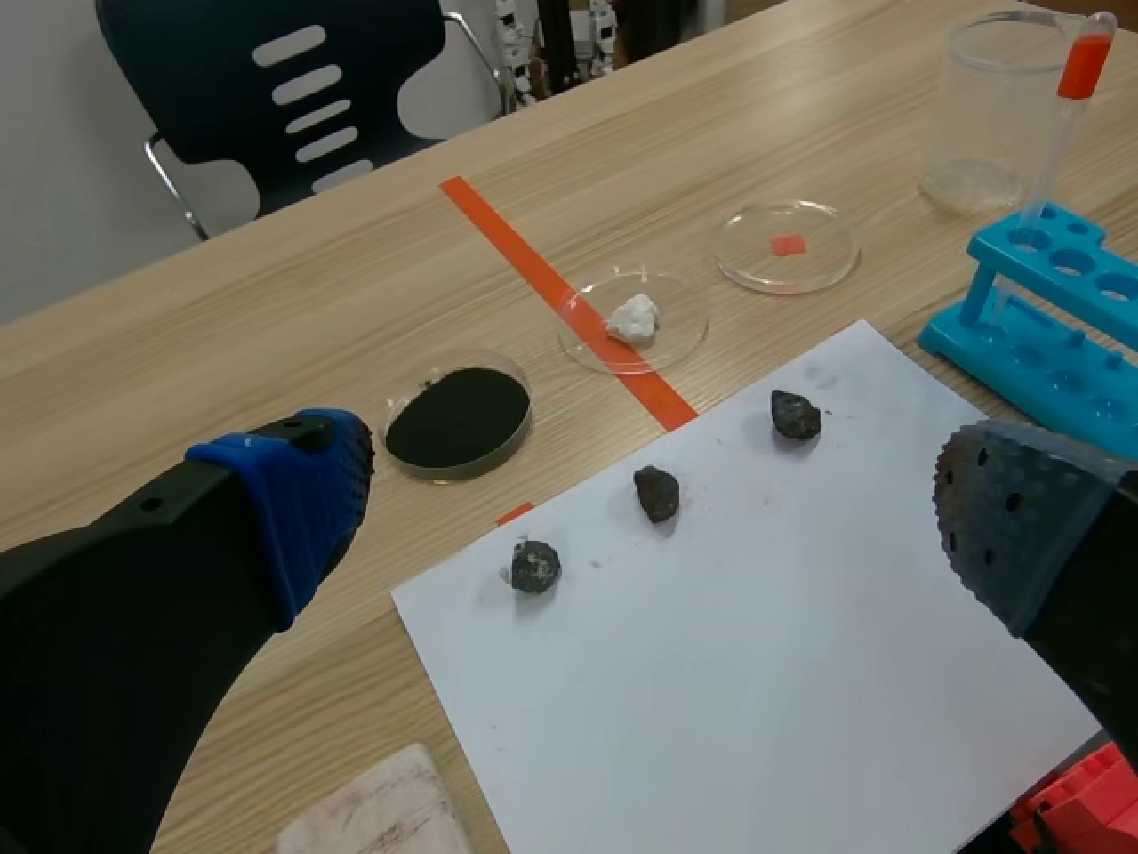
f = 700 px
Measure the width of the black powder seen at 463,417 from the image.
Around 3.2 in
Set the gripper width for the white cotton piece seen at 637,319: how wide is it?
Around 1.1 in
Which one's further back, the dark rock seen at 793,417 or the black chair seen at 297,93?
The black chair
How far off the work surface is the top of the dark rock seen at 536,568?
Around 0.9 in
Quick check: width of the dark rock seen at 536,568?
Around 0.9 in
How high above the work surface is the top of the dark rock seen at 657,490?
Around 0.7 in
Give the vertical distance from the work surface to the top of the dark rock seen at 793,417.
Around 0.7 in
